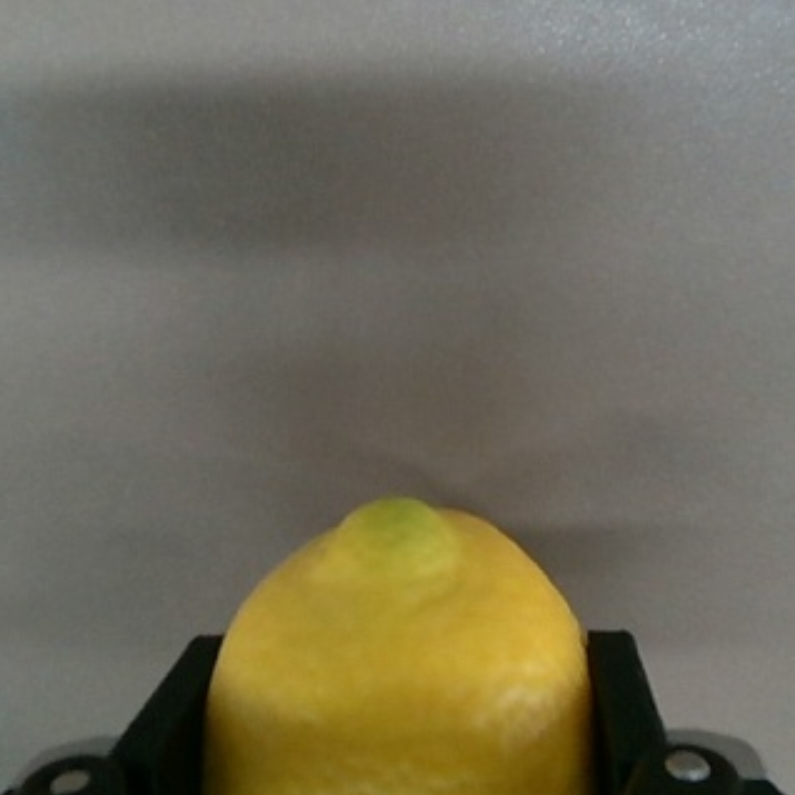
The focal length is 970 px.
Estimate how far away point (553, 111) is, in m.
0.160
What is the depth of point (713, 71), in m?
0.158
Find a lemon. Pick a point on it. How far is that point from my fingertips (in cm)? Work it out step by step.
Where the fingertips would meet: pixel (410, 676), depth: about 16.4 cm
Lemon: pixel (398, 706), depth: about 13.1 cm
Forward = object depth - fingertip depth = 13.1 - 16.4 = -3.3 cm
Right of the fingertips: about 0.1 cm
Down from the fingertips: about -0.8 cm
Straight-line distance = sqrt(forward^2 + right^2 + down^2) = sqrt((-3.3)^2 + 0.1^2 + (-0.8)^2) = 3.4 cm
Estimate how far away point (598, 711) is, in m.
0.134
